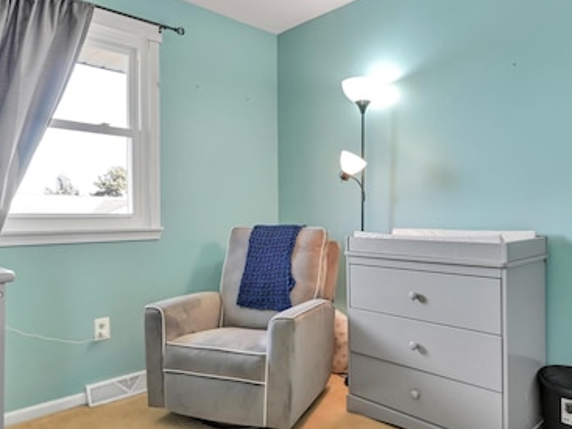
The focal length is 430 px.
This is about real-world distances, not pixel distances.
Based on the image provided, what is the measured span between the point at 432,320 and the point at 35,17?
231cm

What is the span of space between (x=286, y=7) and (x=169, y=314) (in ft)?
6.72

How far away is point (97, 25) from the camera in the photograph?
96.1 inches

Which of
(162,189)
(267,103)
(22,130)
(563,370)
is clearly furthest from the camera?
(267,103)

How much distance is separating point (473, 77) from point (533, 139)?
18.0 inches

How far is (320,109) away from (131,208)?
4.48 ft

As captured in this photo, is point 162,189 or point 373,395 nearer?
point 373,395

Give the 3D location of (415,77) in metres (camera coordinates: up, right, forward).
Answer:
(0.77, 0.74, 2.40)

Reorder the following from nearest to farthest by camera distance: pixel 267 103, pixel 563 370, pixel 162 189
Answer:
pixel 563 370
pixel 162 189
pixel 267 103

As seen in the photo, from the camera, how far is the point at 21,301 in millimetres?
2198

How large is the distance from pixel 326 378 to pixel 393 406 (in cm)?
41

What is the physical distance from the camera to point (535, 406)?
1767mm

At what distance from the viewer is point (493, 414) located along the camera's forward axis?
162 centimetres

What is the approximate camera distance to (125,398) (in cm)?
246

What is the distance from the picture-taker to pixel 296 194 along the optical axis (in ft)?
10.3

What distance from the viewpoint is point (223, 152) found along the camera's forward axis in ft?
9.73

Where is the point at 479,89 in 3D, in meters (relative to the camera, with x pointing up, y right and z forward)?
(0.63, 0.99, 2.12)

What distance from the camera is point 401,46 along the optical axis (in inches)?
97.1

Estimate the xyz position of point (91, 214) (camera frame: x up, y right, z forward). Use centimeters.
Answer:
(0, -103, 243)

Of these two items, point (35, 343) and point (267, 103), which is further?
point (267, 103)

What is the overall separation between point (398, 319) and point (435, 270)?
11.9 inches

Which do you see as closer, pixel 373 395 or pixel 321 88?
pixel 373 395

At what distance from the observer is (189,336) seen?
2.18 metres
